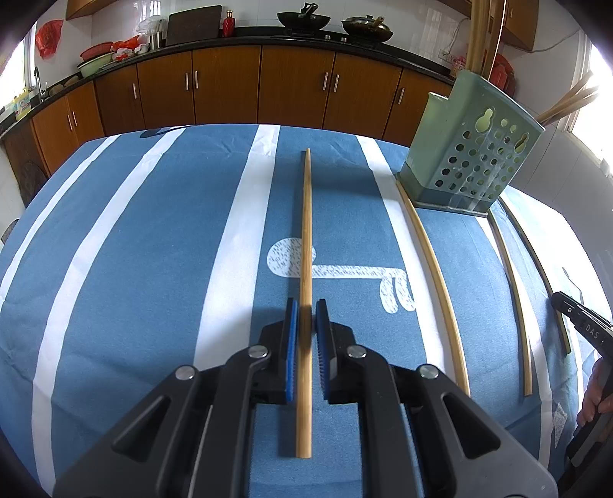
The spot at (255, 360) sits 71 mm from the camera.
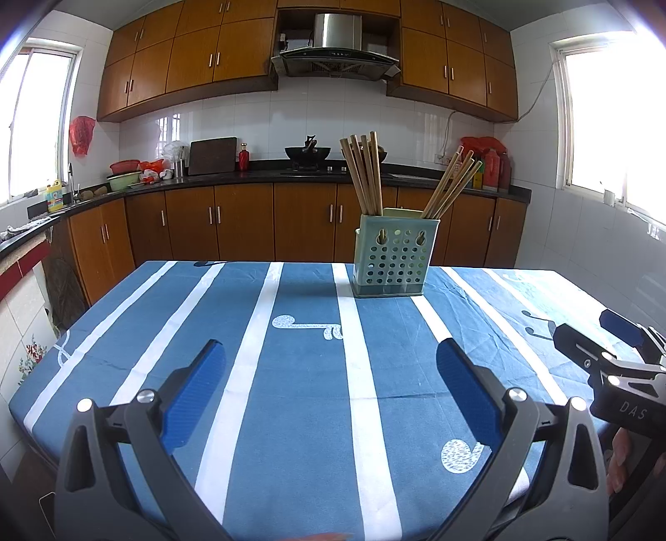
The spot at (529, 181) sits 1538 mm from the camera.
